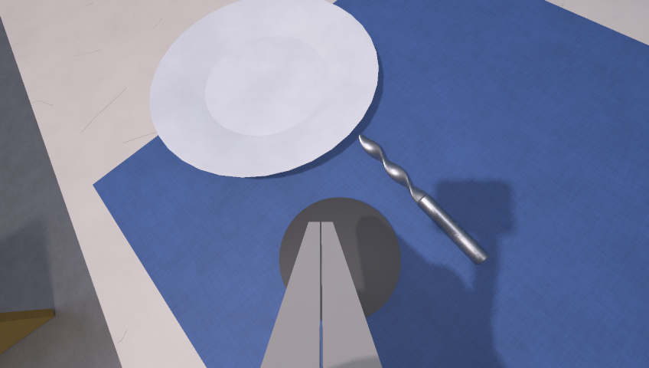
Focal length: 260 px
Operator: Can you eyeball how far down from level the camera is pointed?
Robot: 68 deg.
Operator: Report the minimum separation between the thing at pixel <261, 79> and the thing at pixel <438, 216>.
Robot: 0.3 in.
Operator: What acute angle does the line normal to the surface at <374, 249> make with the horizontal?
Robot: 90 deg.
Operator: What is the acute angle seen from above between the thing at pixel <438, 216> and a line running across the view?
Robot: 53 deg.
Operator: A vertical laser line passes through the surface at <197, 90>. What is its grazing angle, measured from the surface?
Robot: 70 deg.
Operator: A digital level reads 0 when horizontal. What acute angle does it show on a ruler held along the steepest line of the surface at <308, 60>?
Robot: 0 deg.
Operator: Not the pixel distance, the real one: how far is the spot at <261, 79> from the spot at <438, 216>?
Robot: 8.1 in.
